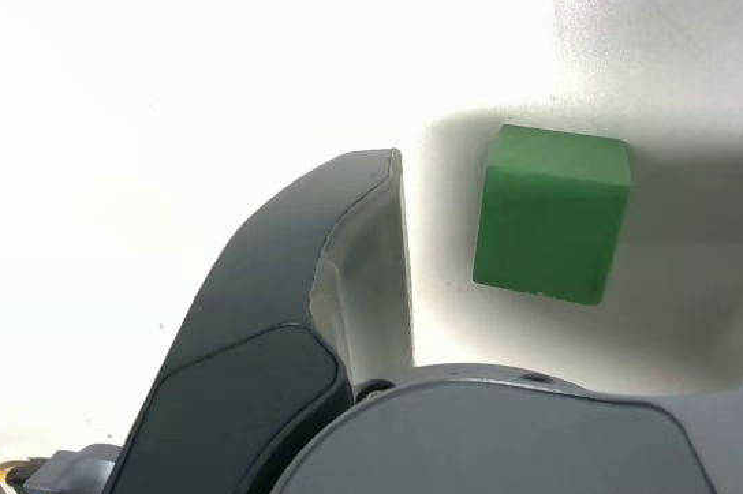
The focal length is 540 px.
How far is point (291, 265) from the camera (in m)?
0.085
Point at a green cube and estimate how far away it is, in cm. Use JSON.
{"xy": [551, 213], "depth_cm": 15.1}
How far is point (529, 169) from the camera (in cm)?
15.1
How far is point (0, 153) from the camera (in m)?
0.269
